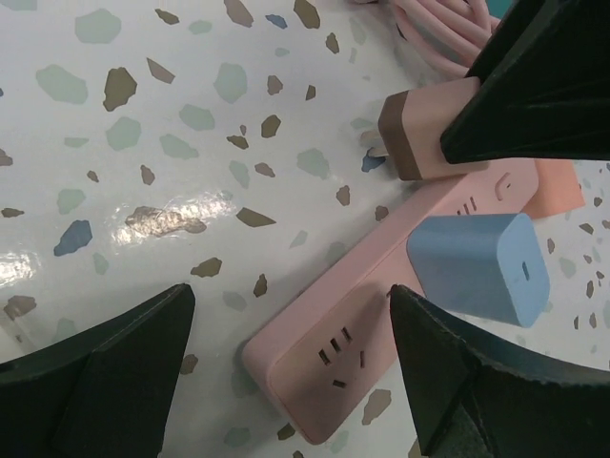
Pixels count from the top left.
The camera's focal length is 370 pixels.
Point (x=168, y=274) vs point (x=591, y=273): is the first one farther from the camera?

no

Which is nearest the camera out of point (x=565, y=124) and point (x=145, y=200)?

point (x=565, y=124)

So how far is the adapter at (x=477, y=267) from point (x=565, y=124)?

6.0 centimeters

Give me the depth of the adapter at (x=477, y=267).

13.5 centimeters

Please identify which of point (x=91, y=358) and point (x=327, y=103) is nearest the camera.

point (x=91, y=358)

